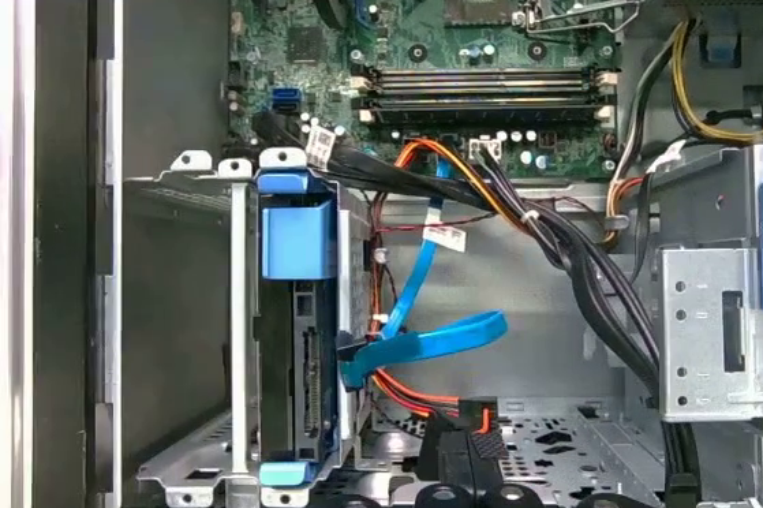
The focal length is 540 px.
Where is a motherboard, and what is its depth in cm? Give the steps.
Position in the image: (380, 25)
Edge pixels: (231, 47), (620, 47)
Apparent span = 620 - 231 = 389 px
Real span: about 24.5 cm
Distance from the camera = focal length * real span / apparent span = 540 * 24.5 / 389 = 34.0 cm
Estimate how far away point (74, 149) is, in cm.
18.3
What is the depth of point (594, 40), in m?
0.336
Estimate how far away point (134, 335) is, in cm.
22.8
